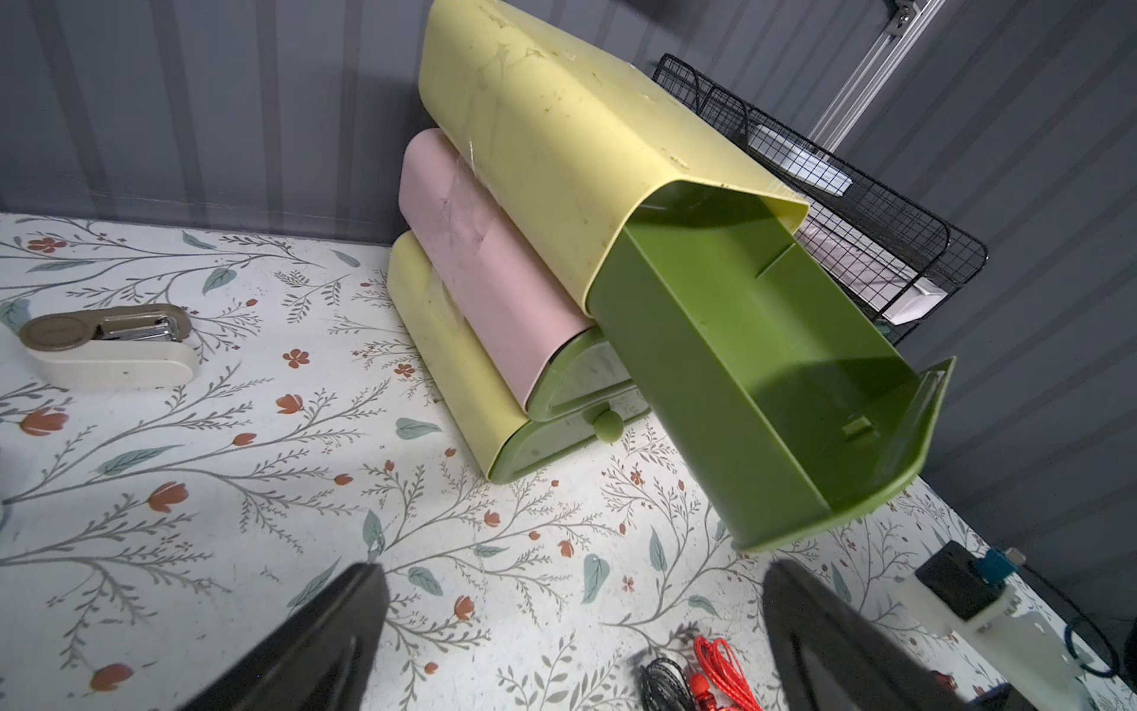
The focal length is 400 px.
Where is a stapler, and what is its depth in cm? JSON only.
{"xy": [111, 344], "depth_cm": 22.3}
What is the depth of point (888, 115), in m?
0.624
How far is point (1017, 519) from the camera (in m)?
0.537
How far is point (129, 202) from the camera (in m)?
0.329
